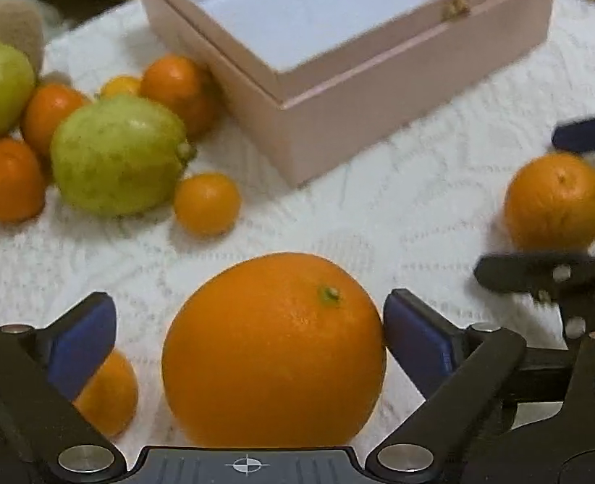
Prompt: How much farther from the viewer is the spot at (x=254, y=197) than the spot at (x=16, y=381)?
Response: roughly 18.2 cm

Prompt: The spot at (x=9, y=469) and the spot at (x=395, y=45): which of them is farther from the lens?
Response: the spot at (x=395, y=45)

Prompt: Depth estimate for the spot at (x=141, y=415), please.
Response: roughly 20.0 cm

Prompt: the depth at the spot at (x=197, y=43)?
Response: roughly 26.9 cm

